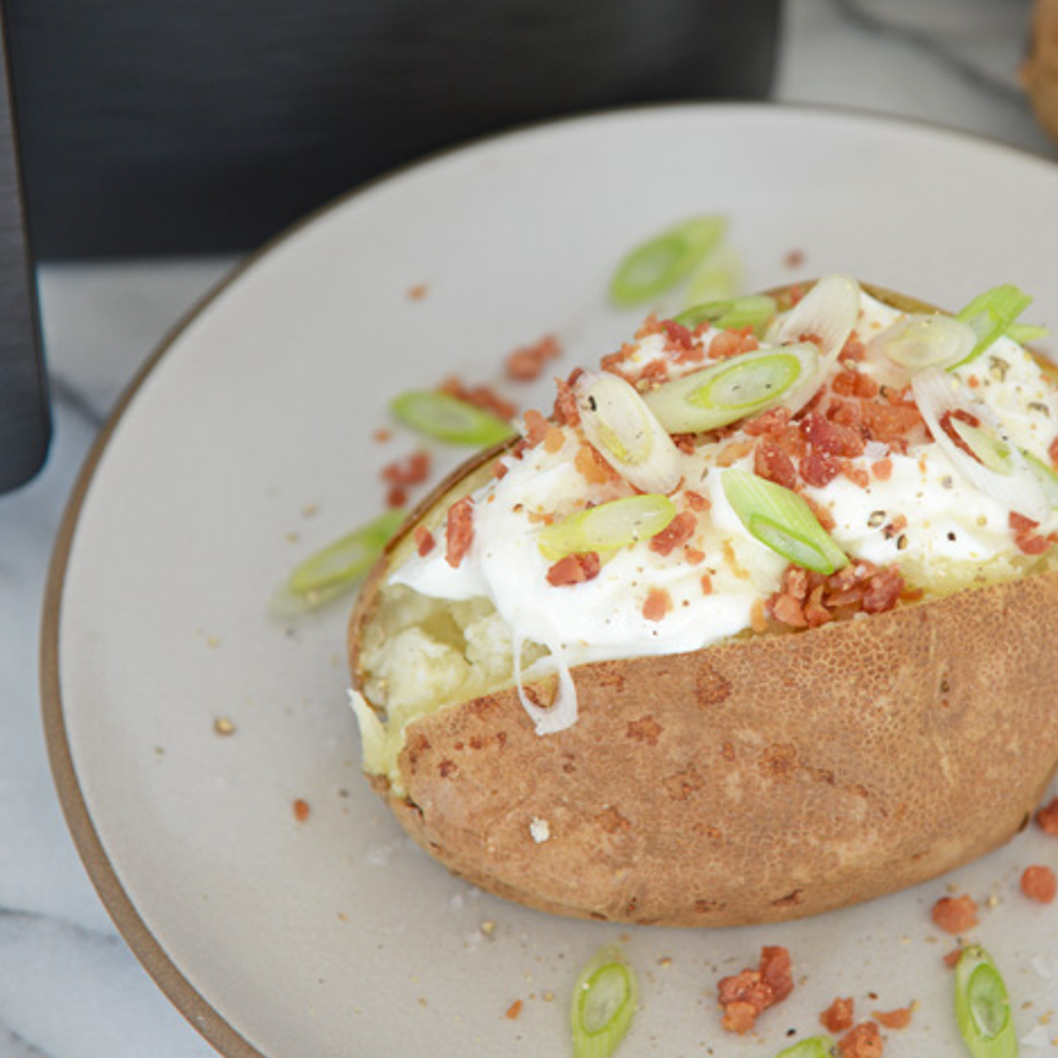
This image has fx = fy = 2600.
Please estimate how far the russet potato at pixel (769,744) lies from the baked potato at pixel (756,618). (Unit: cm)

Roughly 1.7 cm.

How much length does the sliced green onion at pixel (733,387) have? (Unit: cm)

Roughly 2.5 cm.

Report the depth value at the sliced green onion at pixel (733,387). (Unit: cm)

Roughly 36.5 cm.

